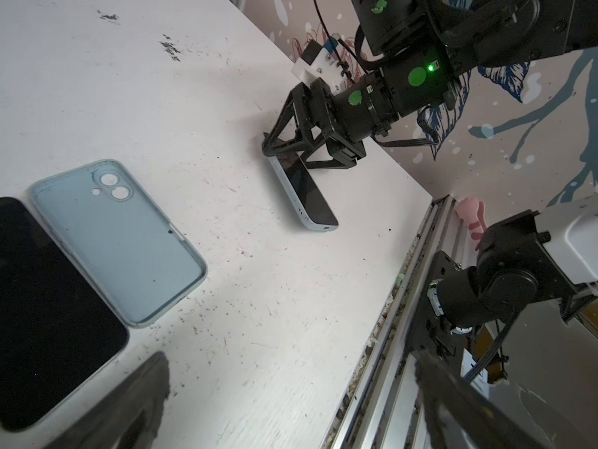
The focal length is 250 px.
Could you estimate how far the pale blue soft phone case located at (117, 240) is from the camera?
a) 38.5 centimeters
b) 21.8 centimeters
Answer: b) 21.8 centimeters
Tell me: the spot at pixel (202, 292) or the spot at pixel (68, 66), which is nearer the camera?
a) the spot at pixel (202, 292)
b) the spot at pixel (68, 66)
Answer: a) the spot at pixel (202, 292)
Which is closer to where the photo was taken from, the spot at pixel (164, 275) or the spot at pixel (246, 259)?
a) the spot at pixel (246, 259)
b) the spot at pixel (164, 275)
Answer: b) the spot at pixel (164, 275)
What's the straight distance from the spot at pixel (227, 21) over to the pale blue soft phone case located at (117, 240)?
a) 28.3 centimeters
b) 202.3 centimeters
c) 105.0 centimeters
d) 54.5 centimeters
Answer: d) 54.5 centimeters
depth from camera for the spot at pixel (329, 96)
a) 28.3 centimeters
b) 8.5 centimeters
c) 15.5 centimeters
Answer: a) 28.3 centimeters
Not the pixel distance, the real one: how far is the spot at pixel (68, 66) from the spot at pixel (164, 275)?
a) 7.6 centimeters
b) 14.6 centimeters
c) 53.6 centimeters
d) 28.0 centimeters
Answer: d) 28.0 centimeters
